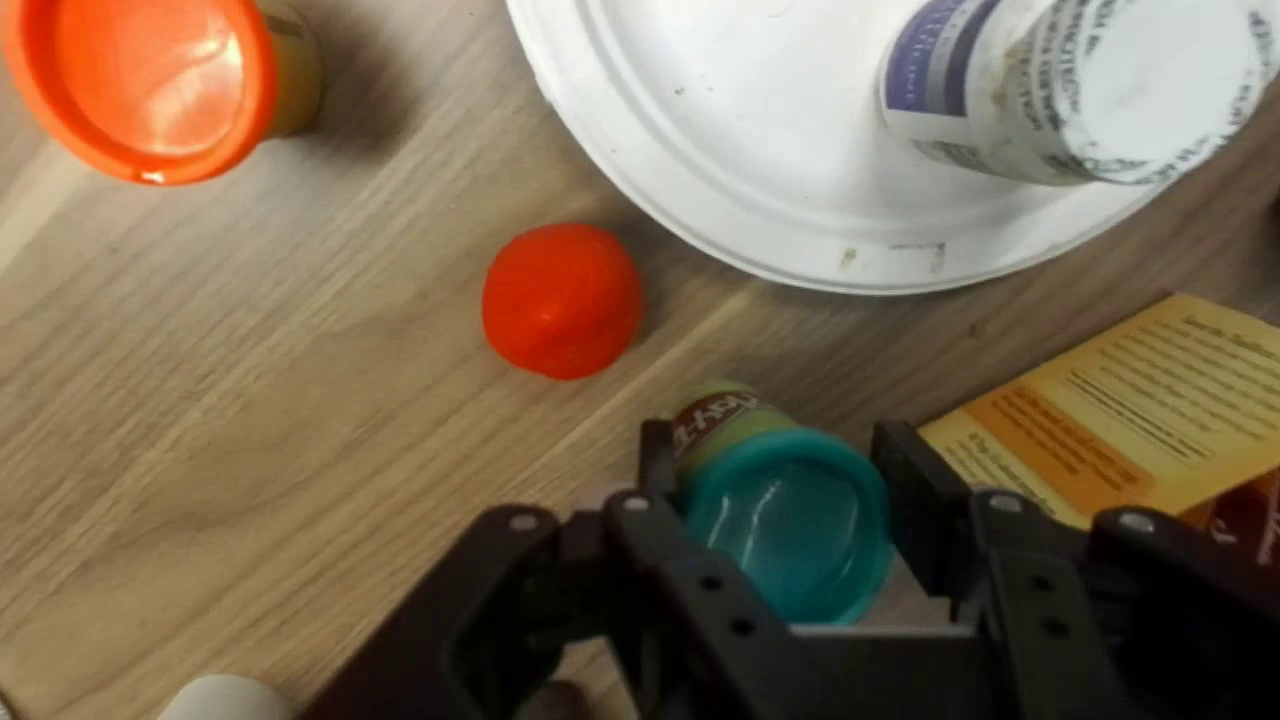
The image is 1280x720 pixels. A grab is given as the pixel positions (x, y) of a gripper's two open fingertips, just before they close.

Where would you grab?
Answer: [[457, 267], [674, 307]]

